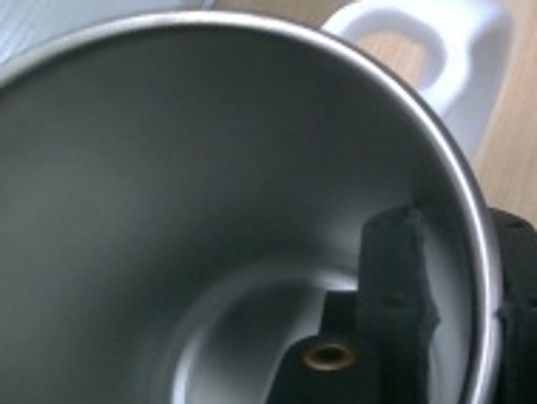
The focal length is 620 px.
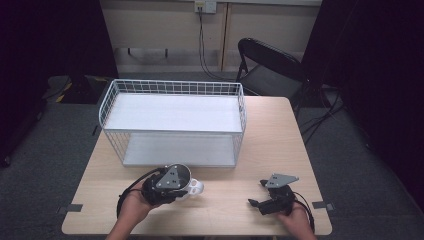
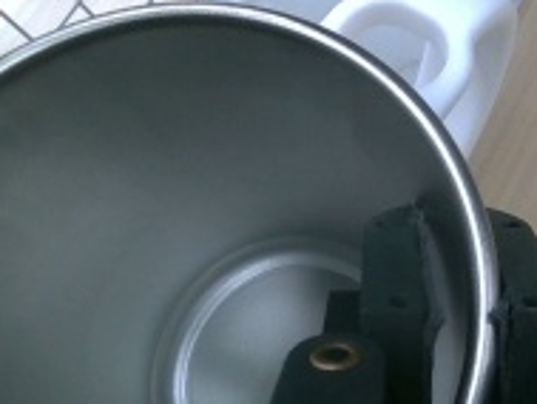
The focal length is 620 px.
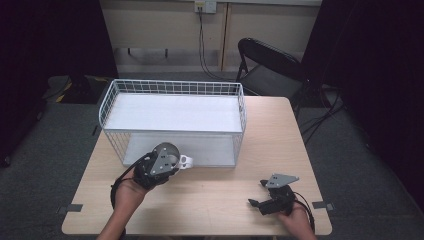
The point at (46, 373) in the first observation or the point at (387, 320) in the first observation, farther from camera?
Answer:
the point at (46, 373) in the first observation
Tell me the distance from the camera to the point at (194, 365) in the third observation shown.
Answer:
about 6.8 inches
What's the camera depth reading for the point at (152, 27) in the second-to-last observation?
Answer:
about 4.5 inches
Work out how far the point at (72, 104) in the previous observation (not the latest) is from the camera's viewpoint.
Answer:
about 5.1 inches
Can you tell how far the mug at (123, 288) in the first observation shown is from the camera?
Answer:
about 6.4 inches
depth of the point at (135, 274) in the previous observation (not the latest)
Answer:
about 6.6 inches
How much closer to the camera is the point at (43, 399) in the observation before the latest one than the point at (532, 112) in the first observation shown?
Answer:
1.7 inches
